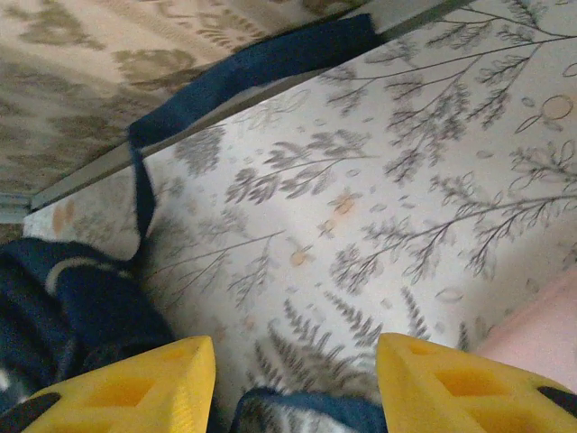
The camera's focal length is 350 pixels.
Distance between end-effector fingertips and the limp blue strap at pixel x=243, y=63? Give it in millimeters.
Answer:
206 millimeters
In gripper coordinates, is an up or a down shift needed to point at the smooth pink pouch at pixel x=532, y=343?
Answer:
Down
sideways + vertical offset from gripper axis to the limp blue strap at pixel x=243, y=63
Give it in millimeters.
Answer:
Left 32 millimeters, up 65 millimeters
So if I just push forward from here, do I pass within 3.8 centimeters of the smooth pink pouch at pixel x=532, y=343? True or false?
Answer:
False
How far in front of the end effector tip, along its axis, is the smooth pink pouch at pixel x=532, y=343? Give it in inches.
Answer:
1.1 inches
